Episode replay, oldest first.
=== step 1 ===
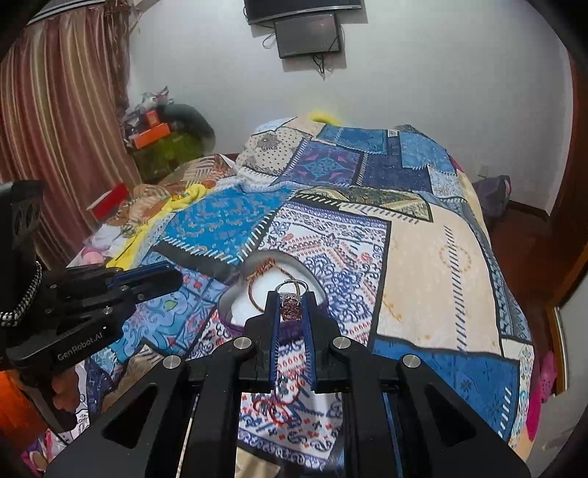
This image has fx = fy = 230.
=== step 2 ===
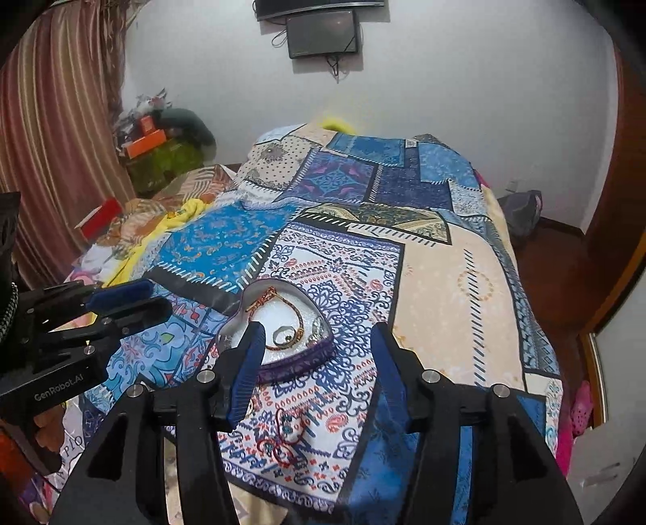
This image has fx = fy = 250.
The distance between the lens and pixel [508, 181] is 47 inches.
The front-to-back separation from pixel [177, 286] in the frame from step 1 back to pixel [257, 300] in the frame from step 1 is 2 inches.
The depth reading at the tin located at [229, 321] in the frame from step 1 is 7 inches.
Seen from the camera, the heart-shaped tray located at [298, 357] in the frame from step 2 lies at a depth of 7 inches.
